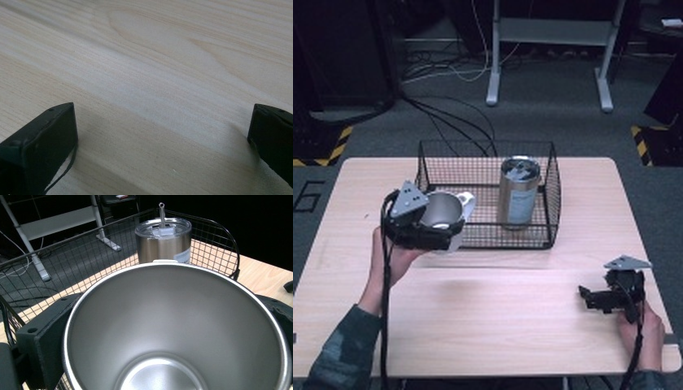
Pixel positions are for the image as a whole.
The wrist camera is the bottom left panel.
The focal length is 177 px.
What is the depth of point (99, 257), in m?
1.732
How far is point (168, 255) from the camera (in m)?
0.250
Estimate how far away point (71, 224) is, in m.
1.830
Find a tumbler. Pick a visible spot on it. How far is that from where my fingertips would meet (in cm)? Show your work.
Where the fingertips would meet: at (165, 304), depth ≈ 11.4 cm
Tumbler: at (164, 240), depth ≈ 23.8 cm
Forward = object depth − fingertip depth = 23.8 − 11.4 = 12.4 cm
Right of the fingertips ≈ 0.8 cm
Down from the fingertips ≈ -7.8 cm
Straight-line distance = √(forward² + right² + down²) = √(12.4² + 0.8² + (-7.8)²) = 14.7 cm
